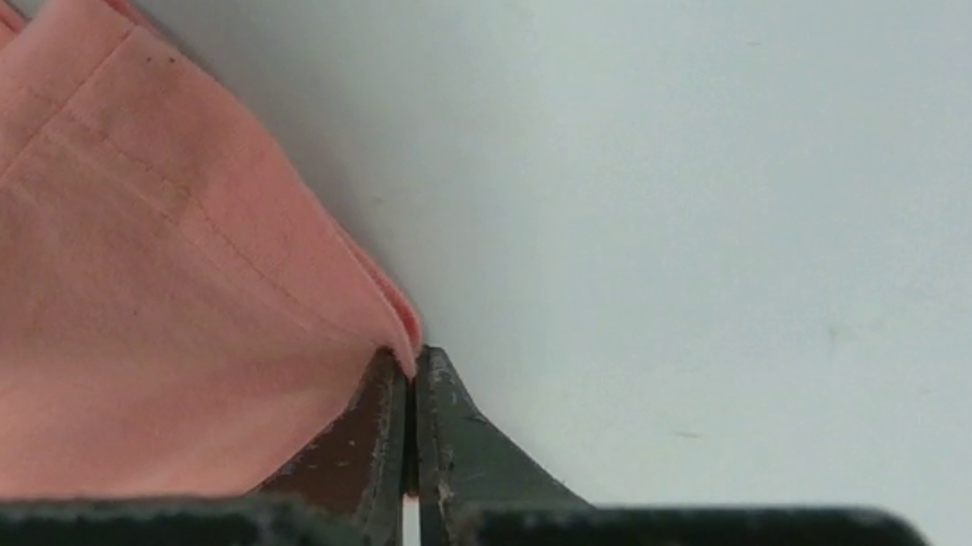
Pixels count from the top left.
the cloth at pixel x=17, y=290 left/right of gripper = Left.
